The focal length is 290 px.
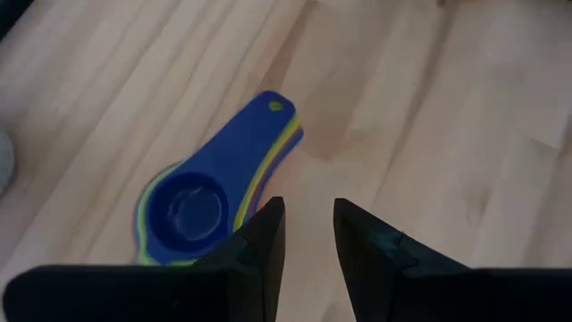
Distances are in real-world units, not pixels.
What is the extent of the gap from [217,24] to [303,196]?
0.193 metres

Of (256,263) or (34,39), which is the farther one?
(34,39)

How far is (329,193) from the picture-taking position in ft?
0.835

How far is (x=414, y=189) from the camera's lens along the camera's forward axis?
0.841ft

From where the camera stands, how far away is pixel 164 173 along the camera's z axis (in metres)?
0.188

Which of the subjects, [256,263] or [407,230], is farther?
[407,230]

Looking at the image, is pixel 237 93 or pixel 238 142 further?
pixel 237 93

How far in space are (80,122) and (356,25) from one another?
0.282 m

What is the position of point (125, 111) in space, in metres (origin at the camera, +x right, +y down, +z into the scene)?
(-0.152, -0.049, 0.269)

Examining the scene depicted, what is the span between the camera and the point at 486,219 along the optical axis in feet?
0.824

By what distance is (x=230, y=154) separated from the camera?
0.616ft

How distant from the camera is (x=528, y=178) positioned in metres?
0.260

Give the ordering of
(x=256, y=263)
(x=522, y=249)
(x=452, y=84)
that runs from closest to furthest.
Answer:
(x=256, y=263)
(x=522, y=249)
(x=452, y=84)

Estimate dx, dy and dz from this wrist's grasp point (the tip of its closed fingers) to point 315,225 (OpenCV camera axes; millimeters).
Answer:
(13, 34, 139)

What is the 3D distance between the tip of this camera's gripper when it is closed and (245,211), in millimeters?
83

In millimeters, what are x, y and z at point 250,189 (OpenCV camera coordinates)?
(-24, 16, 186)

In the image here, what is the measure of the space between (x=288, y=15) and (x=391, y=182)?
7.67 inches

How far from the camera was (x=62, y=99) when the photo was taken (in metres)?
0.270

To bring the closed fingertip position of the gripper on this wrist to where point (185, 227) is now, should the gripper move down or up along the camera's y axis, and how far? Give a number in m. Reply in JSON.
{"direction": "down", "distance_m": 0.022}

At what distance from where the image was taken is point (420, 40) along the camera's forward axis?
0.290 metres

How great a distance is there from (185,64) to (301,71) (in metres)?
0.113

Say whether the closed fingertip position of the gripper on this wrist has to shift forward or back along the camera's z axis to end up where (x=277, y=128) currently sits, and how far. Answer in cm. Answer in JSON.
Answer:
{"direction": "forward", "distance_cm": 9.1}

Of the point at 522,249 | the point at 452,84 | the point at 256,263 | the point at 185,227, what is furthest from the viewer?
the point at 452,84

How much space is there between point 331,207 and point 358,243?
17.3cm

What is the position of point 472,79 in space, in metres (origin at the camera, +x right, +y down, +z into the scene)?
(0.181, -0.083, 0.281)

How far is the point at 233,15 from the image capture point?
29.3 centimetres

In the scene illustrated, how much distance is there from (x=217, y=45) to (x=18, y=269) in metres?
0.260
